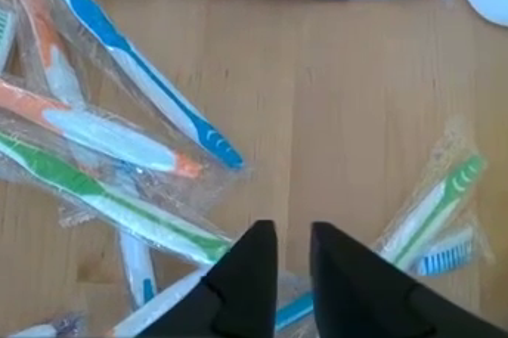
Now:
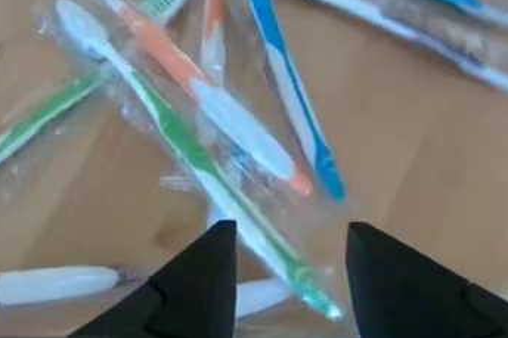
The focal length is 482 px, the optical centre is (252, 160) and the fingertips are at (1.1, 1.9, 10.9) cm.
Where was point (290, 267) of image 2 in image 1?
[207, 249]
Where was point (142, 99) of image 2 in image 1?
[3, 152]
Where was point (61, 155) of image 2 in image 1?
out of view
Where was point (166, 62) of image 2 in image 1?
[13, 106]
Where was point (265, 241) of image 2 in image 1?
[173, 235]
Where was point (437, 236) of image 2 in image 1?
[344, 161]
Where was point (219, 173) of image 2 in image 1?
[107, 191]
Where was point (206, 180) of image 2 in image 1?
[96, 203]
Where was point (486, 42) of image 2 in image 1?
out of view
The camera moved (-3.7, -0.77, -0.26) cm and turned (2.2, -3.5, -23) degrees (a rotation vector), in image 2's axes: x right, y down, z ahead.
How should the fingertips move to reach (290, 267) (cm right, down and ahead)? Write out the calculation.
Match in image 1: (207, 249)
Lens distortion: small
Without the rotation = (207, 249) rotated by (-2.2, 3.5, 23) degrees = (201, 248)
Shift in x = 201 - 290 = -89 px
Pixels from centre = 201 - 252 = -51 px
Depth = (focal length * move right - pixels from centre * move ahead) / shift = (482 * (-3.7) - (-51) * (-0.26)) / (-89) = (-1783.4 - 13.26) / (-89) = -1796.66 / (-89) = 20.2 cm
Right of the camera = (x - centre x) * depth / focal length = (290 - 252) * 20.2 / 482 = 1.6 cm
Down from the camera = (y - centre y) * depth / focal length = (267 - 160) * 20.2 / 482 = 4.5 cm
Offset = (right, down, depth) - fingertips = (1.6, 4.5, 20.2) - (1.1, 1.9, 10.9) = (0.5, 2.6, 9.3) cm
Would the fingertips close on that exact spot? no
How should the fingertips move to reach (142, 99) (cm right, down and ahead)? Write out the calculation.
Match in image 1: (3, 152)
Lens distortion: small
Without the rotation = (3, 152) rotated by (-2.2, 3.5, 23) degrees = (58, 82)
Shift in x = 58 - 142 = -84 px
Pixels from centre = 58 - 252 = -194 px
Depth = (focal length * move right - pixels from centre * move ahead) / shift = (482 * (-3.7) - (-194) * (-0.26)) / (-84) = (-1783.4 - 50.44) / (-84) = -1833.84 / (-84) = 21.8 cm
Right of the camera = (x - centre x) * depth / focal length = (142 - 252) * 21.8 / 482 = -5.0 cm
Down from the camera = (y - centre y) * depth / focal length = (99 - 160) * 21.8 / 482 = -2.8 cm
Offset = (right, down, depth) - fingertips = (-5.0, -2.8, 21.8) - (1.1, 1.9, 10.9) = (-6.1, -4.7, 10.9) cm
Would the fingertips close on that exact spot? no
